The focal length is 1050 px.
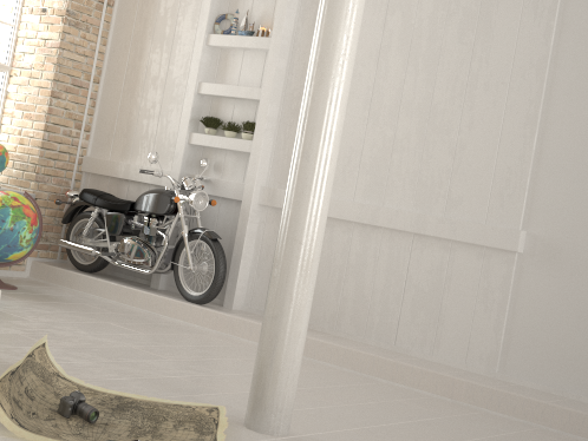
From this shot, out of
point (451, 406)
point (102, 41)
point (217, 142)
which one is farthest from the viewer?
point (102, 41)

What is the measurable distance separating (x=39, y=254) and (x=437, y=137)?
13.8 feet

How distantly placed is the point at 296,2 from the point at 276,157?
1.43 m

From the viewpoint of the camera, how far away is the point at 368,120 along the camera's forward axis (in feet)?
30.2

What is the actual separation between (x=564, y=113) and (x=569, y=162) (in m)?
0.37

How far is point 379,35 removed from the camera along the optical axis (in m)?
9.22

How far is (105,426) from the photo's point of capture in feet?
16.3

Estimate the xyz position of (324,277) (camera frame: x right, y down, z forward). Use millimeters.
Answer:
(245, 488, 9304)

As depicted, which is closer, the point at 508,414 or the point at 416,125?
the point at 508,414

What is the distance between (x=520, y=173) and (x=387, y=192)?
1.11 meters

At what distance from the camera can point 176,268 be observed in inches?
379

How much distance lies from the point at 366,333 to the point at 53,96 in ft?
12.8

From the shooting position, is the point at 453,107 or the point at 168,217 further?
the point at 168,217

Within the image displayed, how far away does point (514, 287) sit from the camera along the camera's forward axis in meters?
8.47

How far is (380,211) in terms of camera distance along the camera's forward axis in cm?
900

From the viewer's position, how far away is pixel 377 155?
9137 mm

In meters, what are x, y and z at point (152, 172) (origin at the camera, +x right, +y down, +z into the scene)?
(-1.27, -0.43, 9.47)

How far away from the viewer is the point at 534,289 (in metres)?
8.40

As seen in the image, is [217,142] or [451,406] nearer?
[451,406]

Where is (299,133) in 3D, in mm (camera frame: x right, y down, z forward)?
(25, -459, 5610)

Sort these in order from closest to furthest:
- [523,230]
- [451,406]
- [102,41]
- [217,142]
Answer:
1. [451,406]
2. [523,230]
3. [217,142]
4. [102,41]

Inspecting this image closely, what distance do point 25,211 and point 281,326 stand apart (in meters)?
4.29

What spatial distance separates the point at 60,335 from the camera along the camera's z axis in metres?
7.31
